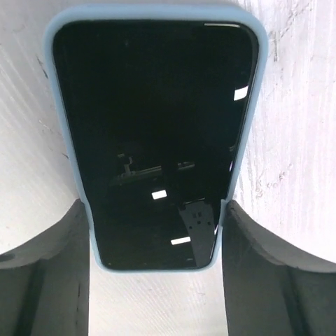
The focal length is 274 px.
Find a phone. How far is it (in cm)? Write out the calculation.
Position in the image: (155, 126)
Edges: (64, 138), (247, 138)
Span in pixels = 247 - 64 = 183 px
Real span ≈ 7.4 cm
Depth = focal length · real span / span in pixels = 274 · 7.4 / 183 = 11.1 cm
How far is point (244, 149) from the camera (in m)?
0.12
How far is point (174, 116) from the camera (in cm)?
10.3
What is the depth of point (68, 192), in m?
0.15
